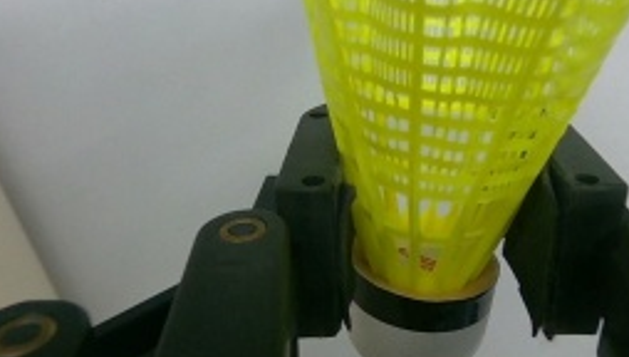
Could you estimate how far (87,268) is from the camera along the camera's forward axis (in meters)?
0.183

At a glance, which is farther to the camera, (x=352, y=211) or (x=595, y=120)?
(x=595, y=120)

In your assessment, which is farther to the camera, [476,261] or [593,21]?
[476,261]

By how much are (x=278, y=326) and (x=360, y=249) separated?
0.106ft

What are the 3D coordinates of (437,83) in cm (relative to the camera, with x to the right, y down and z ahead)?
(1.5, -1.2, 6.4)

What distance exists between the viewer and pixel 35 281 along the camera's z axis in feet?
0.547

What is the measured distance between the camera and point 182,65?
0.179 m

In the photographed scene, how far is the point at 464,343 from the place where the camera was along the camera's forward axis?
91 mm

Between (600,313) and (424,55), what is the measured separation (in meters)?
0.051

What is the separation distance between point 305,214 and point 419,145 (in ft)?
0.071

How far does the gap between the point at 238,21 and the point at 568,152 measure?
4.82 inches

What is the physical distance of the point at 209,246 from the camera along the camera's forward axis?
7.7cm

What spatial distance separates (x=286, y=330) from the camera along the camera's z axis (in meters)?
0.063

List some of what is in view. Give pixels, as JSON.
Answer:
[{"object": "yellow plastic-mesh shuttlecock", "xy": [459, 102]}]

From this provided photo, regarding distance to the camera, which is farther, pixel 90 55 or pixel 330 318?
pixel 90 55

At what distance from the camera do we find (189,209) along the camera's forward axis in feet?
0.591

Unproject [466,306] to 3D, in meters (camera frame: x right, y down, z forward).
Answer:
(0.025, 0.021, 0.087)

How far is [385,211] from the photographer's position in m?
0.080
